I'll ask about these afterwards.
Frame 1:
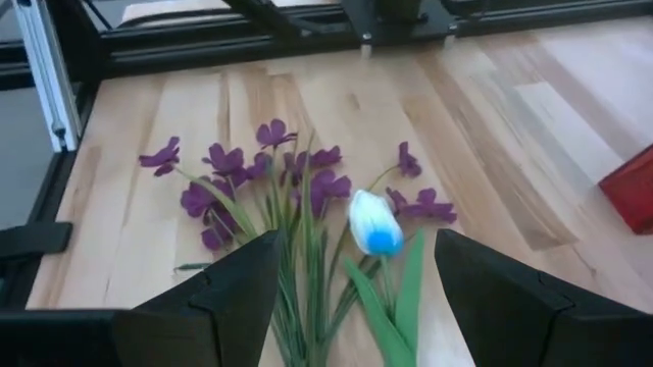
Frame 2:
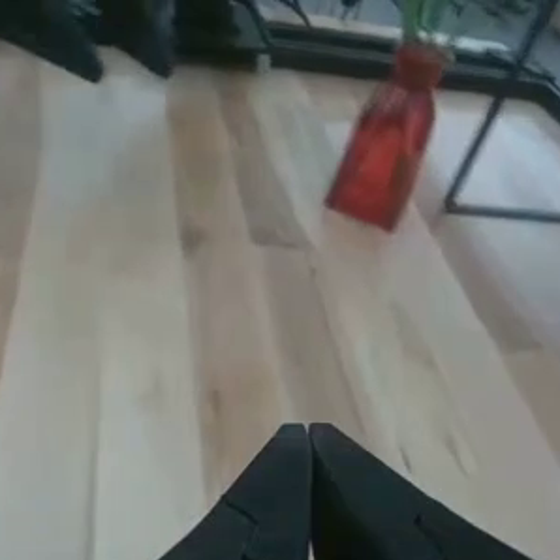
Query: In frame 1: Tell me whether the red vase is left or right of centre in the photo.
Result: Right.
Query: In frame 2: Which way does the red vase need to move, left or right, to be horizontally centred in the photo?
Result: Left.
